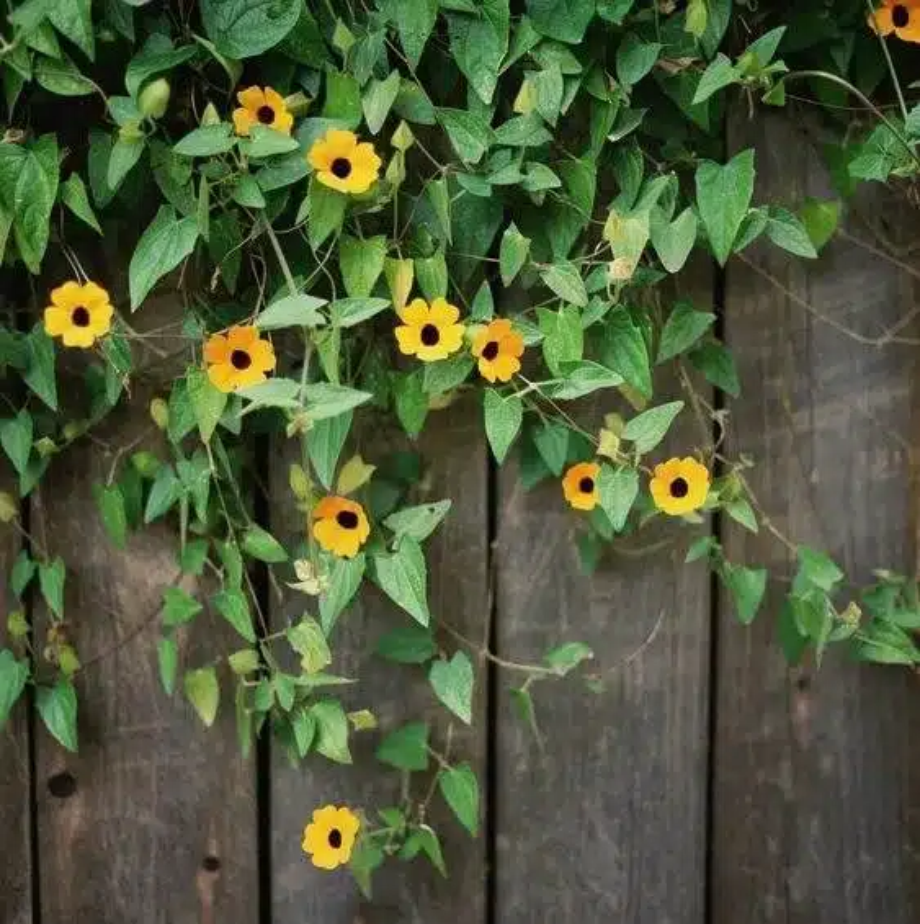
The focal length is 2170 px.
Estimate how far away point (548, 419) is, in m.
1.33
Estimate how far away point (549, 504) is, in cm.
138.3
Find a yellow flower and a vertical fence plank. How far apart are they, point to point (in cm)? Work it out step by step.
Yellow flower: pixel (343, 162), depth ≈ 121.4 cm
Vertical fence plank: pixel (613, 738), depth ≈ 140.8 cm
Offset in the image plane ≈ 38.3 cm
Depth offset = 140.8 − 121.4 = 19.4 cm
Total distance = √(offset in the image plane² + depth offset²) = √(38.3² + 19.4²) = 42.9 cm
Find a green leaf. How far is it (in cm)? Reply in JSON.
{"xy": [724, 200], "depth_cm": 125.4}
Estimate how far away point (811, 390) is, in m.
1.38
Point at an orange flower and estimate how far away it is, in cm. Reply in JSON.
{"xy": [237, 358], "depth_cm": 124.9}
